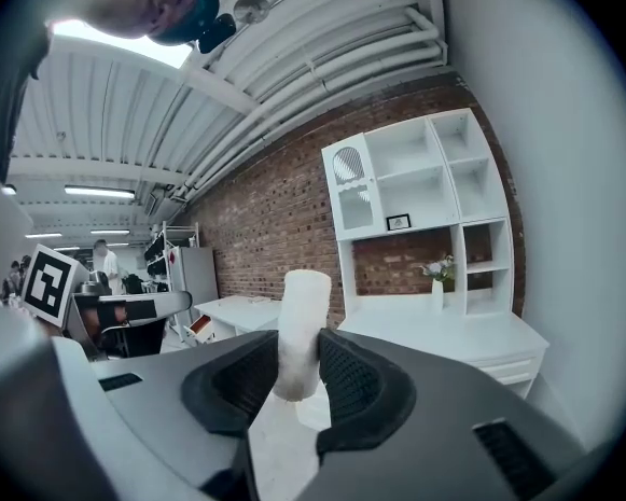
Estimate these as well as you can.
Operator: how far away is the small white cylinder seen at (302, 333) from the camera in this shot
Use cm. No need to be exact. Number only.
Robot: 10
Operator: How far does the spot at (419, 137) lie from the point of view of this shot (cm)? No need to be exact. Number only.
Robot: 86
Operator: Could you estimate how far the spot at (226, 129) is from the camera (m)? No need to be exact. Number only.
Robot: 1.59
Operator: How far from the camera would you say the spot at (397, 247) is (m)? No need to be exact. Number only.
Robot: 1.11
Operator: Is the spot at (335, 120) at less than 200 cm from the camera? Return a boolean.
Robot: true
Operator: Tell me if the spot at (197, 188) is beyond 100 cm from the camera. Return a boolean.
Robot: true
